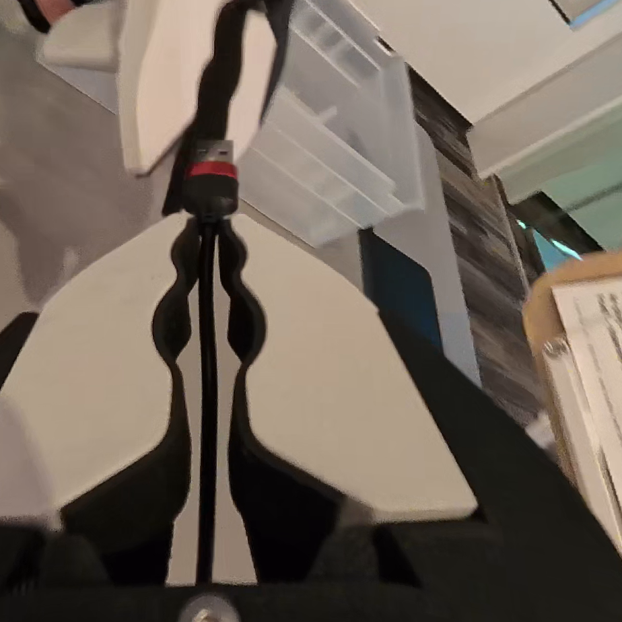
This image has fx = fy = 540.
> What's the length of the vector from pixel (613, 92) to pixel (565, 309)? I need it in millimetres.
3184 mm
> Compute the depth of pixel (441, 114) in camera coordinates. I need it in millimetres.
3402 mm
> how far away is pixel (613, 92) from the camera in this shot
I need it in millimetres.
3030 mm
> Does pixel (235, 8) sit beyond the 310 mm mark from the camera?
No
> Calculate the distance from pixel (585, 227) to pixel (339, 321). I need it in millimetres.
4877 mm
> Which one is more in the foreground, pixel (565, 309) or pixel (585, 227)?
Pixel (565, 309)
